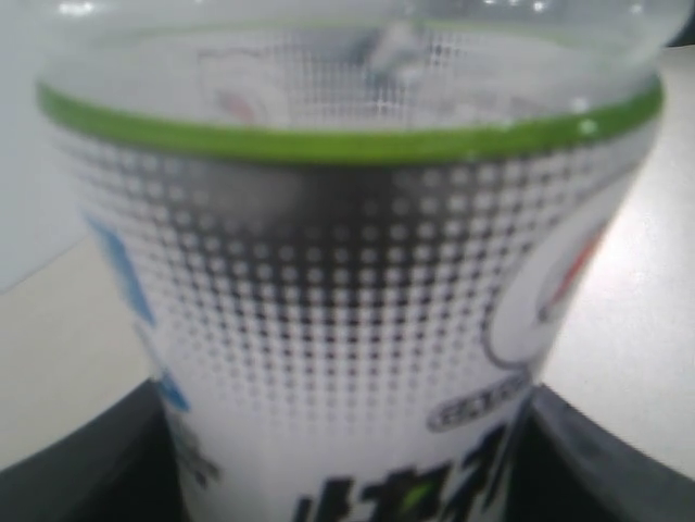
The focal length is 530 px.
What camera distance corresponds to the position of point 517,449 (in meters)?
0.088

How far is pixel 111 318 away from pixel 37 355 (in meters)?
0.040

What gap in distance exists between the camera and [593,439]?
0.262 feet

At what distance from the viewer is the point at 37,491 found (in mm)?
62

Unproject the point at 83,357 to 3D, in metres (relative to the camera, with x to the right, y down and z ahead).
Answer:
(-0.134, 0.062, 0.276)

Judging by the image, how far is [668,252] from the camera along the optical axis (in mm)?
250

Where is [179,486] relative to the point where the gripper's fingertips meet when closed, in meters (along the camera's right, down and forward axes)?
(-0.029, 0.009, -0.031)

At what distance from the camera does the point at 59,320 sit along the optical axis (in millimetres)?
317

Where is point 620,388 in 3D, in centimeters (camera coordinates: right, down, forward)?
(9.6, 5.3, 18.8)

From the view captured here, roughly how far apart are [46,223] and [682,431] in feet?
1.313

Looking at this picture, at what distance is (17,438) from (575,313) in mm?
243

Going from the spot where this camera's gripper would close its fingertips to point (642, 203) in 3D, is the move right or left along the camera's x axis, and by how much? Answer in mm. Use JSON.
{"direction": "right", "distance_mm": 159}

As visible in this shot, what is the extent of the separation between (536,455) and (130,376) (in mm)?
218

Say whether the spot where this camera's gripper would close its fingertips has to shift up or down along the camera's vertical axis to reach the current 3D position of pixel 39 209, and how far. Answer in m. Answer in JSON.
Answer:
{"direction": "up", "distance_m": 0.052}

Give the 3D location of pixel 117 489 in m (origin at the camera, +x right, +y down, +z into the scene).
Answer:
(-0.027, 0.030, 0.065)

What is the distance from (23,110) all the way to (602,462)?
0.409 m

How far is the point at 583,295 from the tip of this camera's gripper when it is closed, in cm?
15.4

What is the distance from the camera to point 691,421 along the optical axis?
6.70 inches

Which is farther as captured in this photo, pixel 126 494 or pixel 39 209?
pixel 39 209

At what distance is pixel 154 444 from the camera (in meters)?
0.077

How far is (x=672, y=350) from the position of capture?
19.7 centimetres

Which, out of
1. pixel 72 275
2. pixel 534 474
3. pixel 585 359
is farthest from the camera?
pixel 72 275

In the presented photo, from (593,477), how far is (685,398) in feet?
0.453

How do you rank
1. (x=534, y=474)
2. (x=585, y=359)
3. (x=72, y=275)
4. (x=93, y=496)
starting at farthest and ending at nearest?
(x=72, y=275), (x=585, y=359), (x=534, y=474), (x=93, y=496)

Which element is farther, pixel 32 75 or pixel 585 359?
pixel 32 75

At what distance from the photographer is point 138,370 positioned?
25.6 centimetres

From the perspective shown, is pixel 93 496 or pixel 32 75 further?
pixel 32 75
